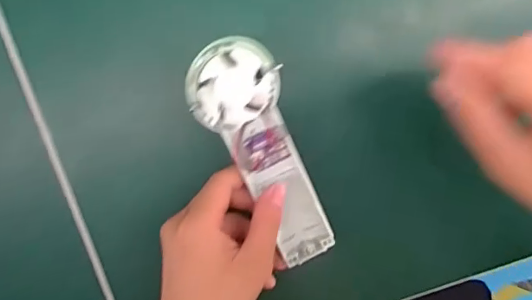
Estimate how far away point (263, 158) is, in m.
0.337
